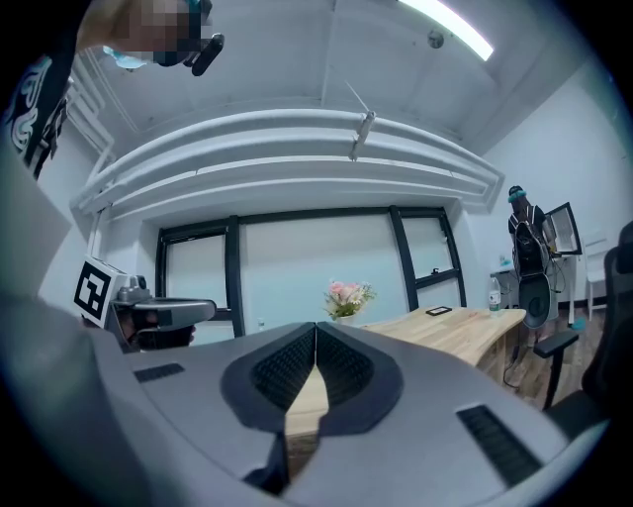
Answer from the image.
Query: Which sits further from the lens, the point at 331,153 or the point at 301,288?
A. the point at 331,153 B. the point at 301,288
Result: B
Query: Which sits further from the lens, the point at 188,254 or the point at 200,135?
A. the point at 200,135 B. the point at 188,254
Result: B
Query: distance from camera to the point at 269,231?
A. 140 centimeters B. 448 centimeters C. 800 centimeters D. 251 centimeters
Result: A
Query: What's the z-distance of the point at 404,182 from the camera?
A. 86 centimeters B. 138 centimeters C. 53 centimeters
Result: B
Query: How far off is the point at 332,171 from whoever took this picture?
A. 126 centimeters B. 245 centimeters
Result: A
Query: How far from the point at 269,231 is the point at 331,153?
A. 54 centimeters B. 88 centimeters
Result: B
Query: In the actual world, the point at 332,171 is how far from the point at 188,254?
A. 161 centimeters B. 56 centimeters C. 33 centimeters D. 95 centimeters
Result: A
